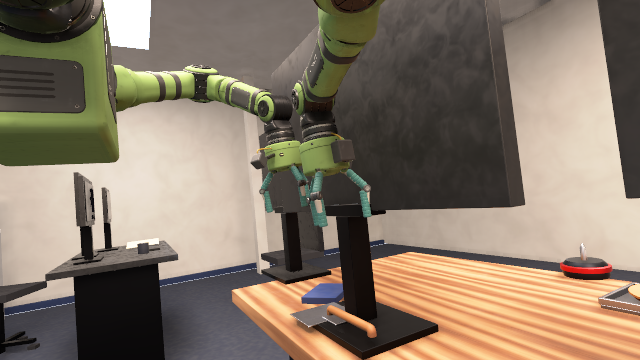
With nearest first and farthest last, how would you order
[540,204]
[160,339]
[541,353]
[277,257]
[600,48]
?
1. [541,353]
2. [160,339]
3. [277,257]
4. [600,48]
5. [540,204]

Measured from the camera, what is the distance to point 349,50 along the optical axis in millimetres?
439

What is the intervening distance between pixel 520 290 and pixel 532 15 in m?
4.393

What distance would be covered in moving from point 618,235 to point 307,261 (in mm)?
3957

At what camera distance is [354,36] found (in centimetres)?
41.6

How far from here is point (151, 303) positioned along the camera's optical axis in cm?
220.2

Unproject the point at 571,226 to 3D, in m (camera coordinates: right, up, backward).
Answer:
(2.829, -0.523, -3.804)

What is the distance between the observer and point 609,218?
3491mm

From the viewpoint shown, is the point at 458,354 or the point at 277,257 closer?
the point at 458,354

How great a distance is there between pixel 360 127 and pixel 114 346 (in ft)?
7.418

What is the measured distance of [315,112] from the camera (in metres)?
0.598

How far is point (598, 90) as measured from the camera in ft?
11.507

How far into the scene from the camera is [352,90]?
68.6cm

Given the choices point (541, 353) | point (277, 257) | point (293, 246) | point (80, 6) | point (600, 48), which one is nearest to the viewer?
point (80, 6)

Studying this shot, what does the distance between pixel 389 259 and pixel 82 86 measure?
4.054 ft

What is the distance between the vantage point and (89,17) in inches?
14.81

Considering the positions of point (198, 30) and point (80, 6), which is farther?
point (198, 30)

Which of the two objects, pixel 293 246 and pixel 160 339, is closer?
pixel 293 246

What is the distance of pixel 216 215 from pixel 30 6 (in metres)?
5.225

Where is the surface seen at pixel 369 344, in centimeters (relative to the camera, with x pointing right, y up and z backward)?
(8.7, -28.9, -59.3)

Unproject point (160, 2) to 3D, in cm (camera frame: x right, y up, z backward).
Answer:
(-150.6, 167.6, -319.3)

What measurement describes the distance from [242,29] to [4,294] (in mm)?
3264

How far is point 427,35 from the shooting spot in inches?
19.91
